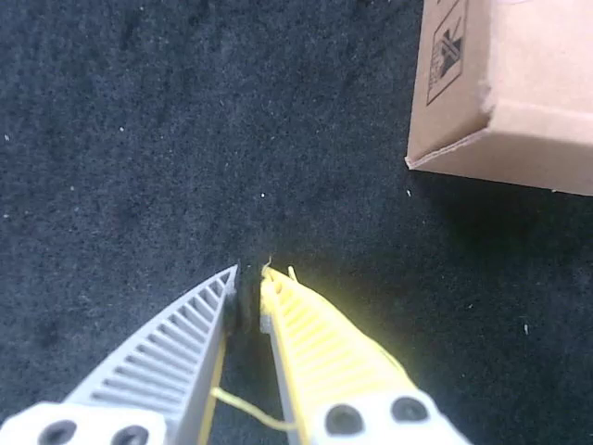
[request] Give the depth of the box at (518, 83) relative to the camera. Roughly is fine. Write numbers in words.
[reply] eighty-seven millimetres
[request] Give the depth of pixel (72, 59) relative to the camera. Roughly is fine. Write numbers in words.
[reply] one hundred thirty-nine millimetres
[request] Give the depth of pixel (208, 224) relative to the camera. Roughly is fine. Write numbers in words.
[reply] one hundred thirty-seven millimetres
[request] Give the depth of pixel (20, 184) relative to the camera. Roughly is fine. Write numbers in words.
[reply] one hundred thirty-six millimetres
